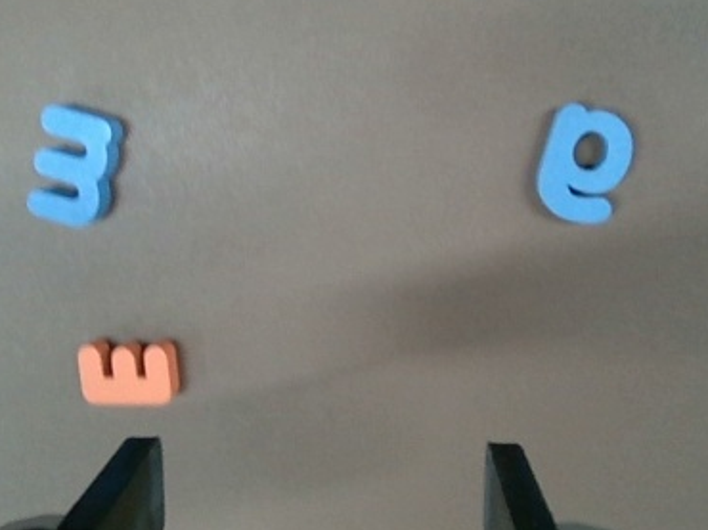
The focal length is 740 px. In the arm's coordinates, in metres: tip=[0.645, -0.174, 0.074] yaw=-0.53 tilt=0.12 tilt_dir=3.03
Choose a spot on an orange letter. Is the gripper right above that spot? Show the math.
Orange letter: at (131, 370)
Going straight down, the gripper lands at: (365, 369)
Gap right in the picture ≈ -0.077 m
Gap up in the picture ≈ 0.001 m
Picture right, in the arm's axes = (cos(yaw), sin(yaw)) = (cos(-0.53), sin(-0.53)) = (0.863, -0.506)
Picture up, in the arm's axes = (-sin(yaw), cos(yaw)) = (0.506, 0.863)
Move = gap right * picture right + gap up * picture up = -0.077 * (0.863, -0.506) + 0.001 * (0.506, 0.863) = (-0.066, 0.040) m
Goal = tip + move = (0.645, -0.174) + (-0.066, 0.040) = (0.579, -0.134) m
Length of the move = sqrt((-0.066)^2 + 0.040^2) = 0.077 m
Lined up (within 0.02 m)? 0.077 >= 0.02, so no
